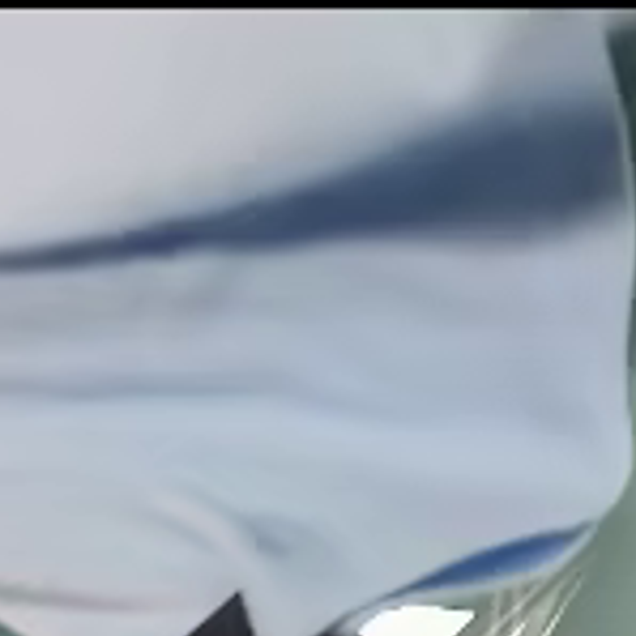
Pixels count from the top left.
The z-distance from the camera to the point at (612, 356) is 0.205 metres.
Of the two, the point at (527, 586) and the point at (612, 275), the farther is the point at (527, 586).
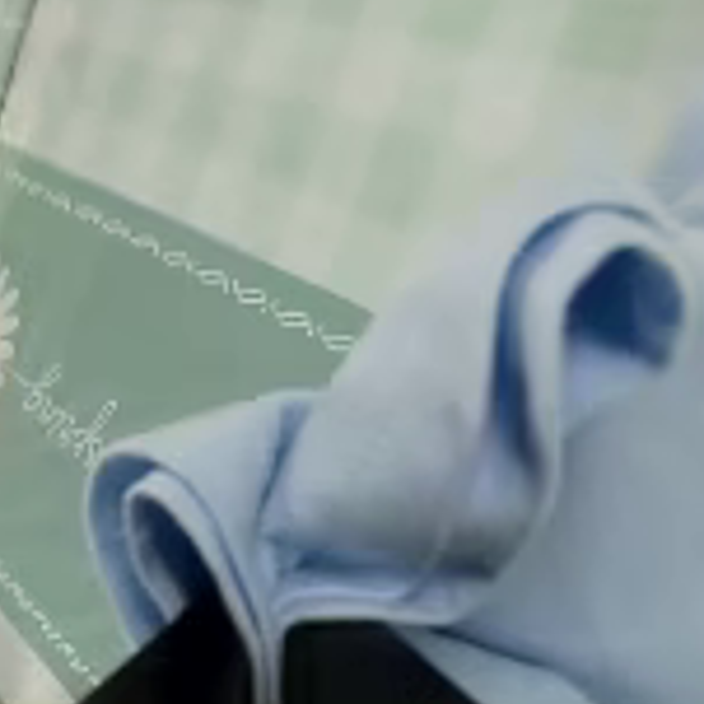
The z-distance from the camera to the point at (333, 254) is 0.493 metres.
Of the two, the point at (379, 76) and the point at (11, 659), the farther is the point at (11, 659).
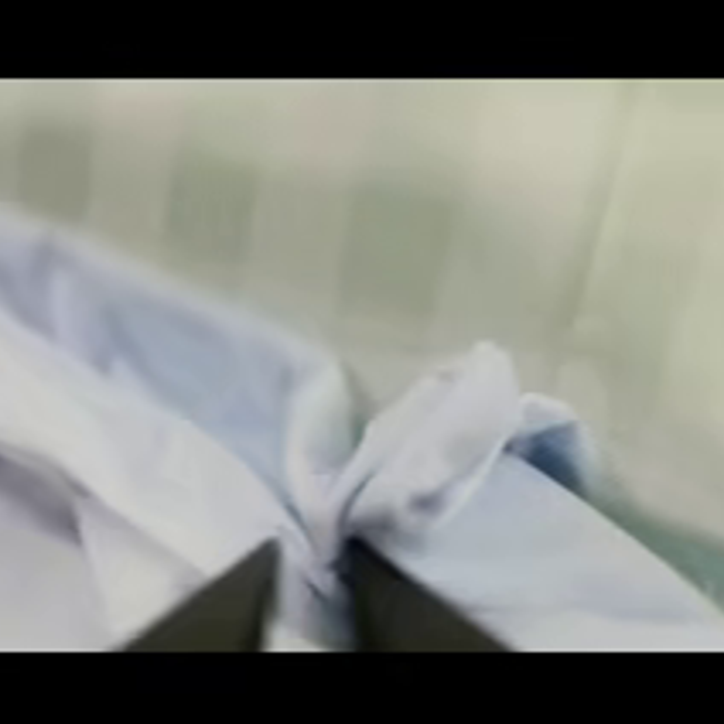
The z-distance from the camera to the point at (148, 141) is 0.325 metres.
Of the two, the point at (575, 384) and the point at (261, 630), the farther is the point at (575, 384).
